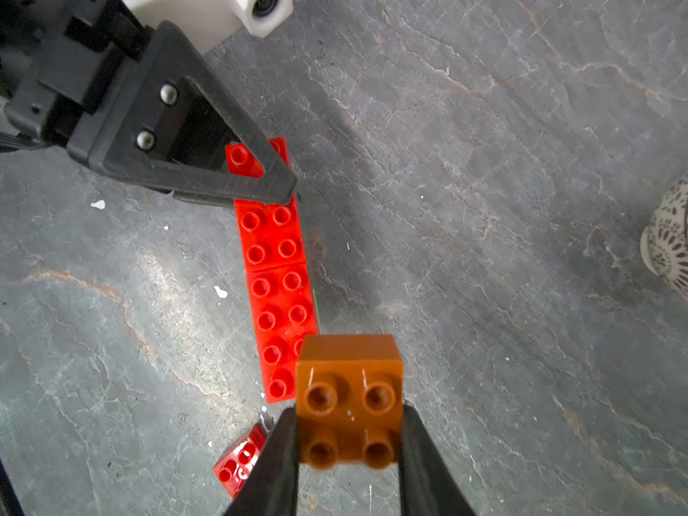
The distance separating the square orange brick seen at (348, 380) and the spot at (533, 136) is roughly 26.1 centimetres.
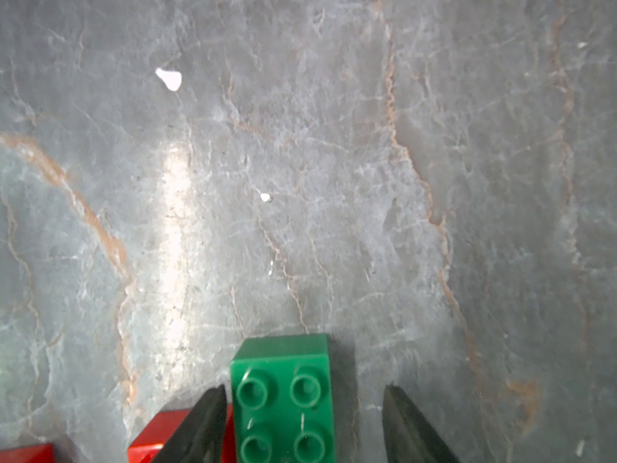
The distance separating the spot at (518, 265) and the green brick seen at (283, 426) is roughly 9.7 centimetres.
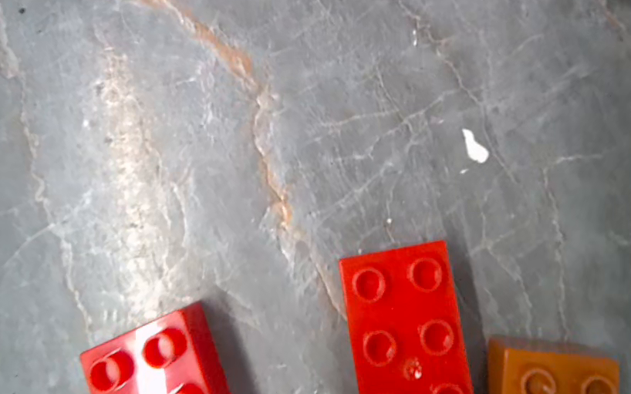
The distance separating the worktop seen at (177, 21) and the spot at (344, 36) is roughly 5.8 centimetres.
